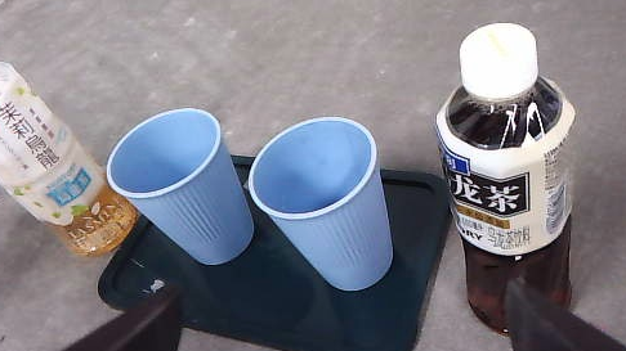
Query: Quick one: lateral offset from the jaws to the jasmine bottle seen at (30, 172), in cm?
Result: To line the gripper up with the jasmine bottle seen at (30, 172), it needs to move 22.8 cm left.
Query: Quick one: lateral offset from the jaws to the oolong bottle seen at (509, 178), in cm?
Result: To line the gripper up with the oolong bottle seen at (509, 178), it needs to move 7.1 cm right.
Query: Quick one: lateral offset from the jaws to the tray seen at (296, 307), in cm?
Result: To line the gripper up with the tray seen at (296, 307), it needs to move 3.4 cm left.
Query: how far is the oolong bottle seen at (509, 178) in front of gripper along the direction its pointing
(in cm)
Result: The approach-axis offset between the TCP and the oolong bottle seen at (509, 178) is 12.7 cm.
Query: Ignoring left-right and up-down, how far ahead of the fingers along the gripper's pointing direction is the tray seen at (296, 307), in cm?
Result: The approach depth from the fingertips to the tray seen at (296, 307) is about 24.2 cm.
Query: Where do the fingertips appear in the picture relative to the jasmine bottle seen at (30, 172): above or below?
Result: In the picture, the fingertips are below the jasmine bottle seen at (30, 172).
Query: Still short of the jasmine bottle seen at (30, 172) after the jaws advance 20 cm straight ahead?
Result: Yes.
